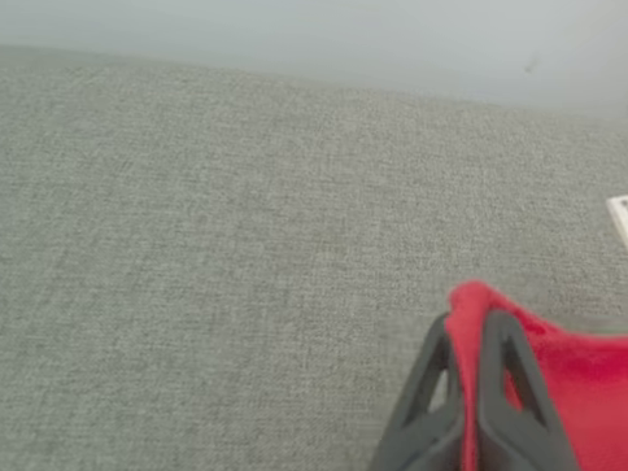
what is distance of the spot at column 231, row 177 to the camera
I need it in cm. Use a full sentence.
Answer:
The range from the camera to the spot at column 231, row 177 is 21.7cm.
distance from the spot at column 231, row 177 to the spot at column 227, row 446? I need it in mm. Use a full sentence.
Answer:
The real-world distance between the spot at column 231, row 177 and the spot at column 227, row 446 is approximately 96mm.
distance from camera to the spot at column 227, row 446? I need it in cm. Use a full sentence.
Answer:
Relative to the camera, the spot at column 227, row 446 sits at a depth of 14.9cm.
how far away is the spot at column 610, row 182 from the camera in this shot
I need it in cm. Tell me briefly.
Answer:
The depth of the spot at column 610, row 182 is 22.5cm.
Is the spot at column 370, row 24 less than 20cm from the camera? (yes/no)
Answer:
No.
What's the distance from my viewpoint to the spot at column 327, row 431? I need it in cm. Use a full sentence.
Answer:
In camera coordinates, the spot at column 327, row 431 has a depth of 15.0cm.
